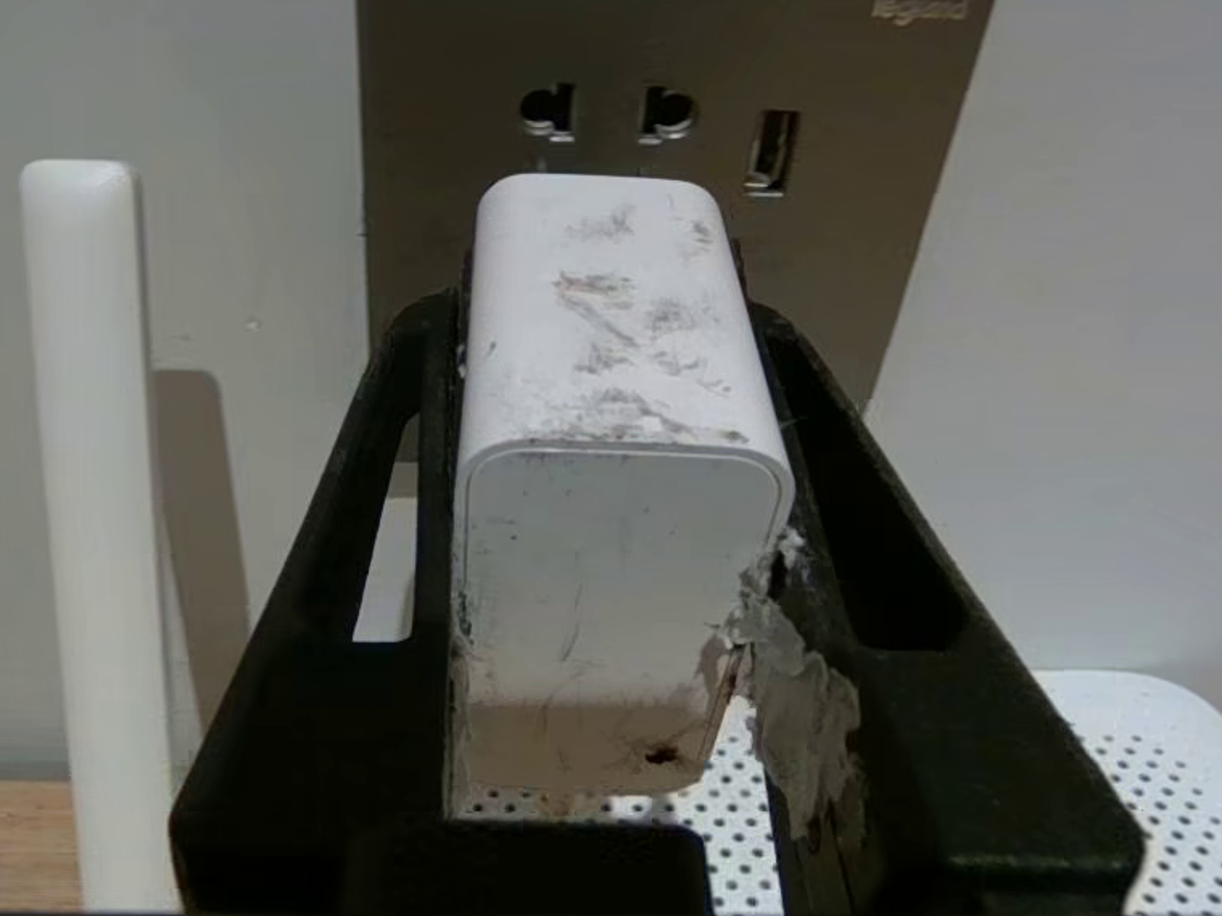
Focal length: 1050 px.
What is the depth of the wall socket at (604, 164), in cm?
15.2
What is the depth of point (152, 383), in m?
0.134
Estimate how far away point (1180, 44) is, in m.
0.152
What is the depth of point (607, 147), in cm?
14.8
